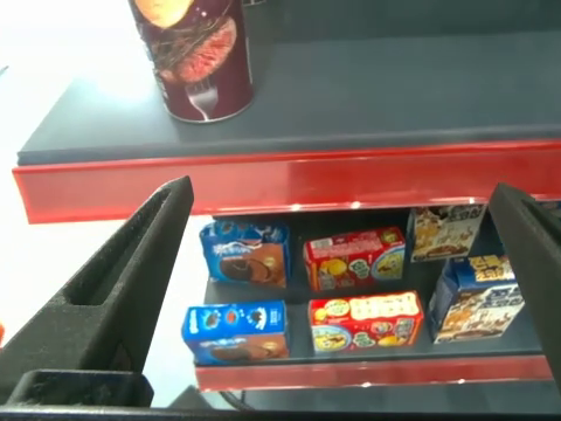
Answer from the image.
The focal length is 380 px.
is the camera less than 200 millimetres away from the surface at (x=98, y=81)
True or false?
False

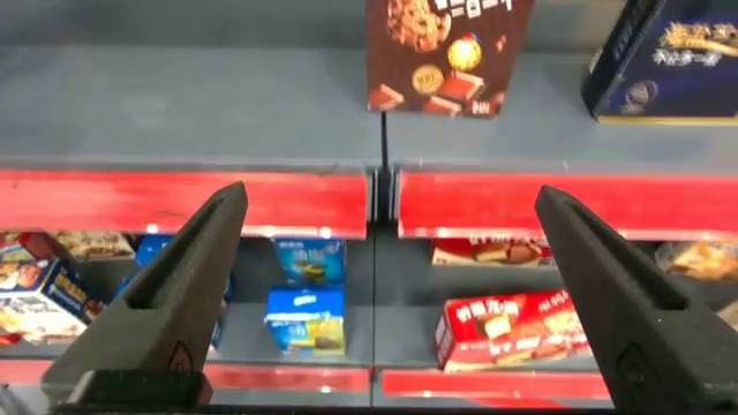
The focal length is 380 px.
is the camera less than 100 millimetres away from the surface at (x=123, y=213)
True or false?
False

